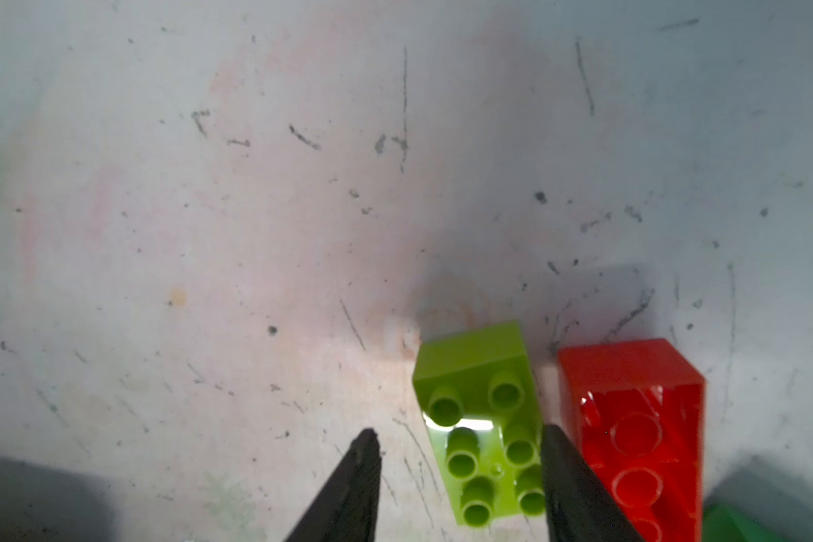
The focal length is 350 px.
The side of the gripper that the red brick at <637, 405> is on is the right.
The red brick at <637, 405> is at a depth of 91 mm.
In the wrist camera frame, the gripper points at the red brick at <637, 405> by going up.
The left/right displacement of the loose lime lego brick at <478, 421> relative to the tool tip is 7 mm right.
